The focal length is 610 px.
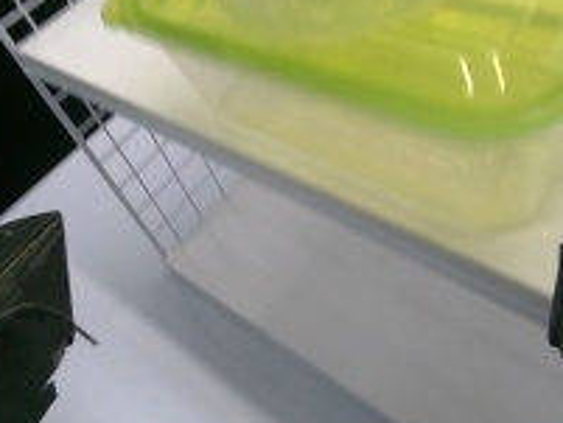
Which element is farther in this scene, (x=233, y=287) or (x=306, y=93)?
(x=233, y=287)

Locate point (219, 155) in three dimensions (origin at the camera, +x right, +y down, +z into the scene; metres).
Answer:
(-0.022, -0.020, 0.217)

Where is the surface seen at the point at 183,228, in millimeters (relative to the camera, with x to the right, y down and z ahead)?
(-78, 13, 479)

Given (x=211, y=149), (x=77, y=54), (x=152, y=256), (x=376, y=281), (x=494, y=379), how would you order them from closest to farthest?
(x=211, y=149), (x=77, y=54), (x=494, y=379), (x=376, y=281), (x=152, y=256)

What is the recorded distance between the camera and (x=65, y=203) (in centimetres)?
54.0

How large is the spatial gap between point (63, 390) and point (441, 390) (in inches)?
10.02

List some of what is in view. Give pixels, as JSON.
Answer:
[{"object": "container", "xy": [452, 54]}]

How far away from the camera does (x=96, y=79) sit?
0.871 ft

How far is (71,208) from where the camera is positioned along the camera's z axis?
535 mm

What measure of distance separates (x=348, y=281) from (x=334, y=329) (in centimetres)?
3.4

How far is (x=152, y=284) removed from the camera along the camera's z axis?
17.78 inches

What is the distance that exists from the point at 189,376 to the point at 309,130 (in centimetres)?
24.7

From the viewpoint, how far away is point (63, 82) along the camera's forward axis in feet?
0.965

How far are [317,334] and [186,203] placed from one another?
18.0 centimetres

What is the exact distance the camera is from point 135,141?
568 millimetres

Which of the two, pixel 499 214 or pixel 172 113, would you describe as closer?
pixel 499 214

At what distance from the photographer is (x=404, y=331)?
0.353 meters

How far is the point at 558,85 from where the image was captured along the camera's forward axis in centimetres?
11.7
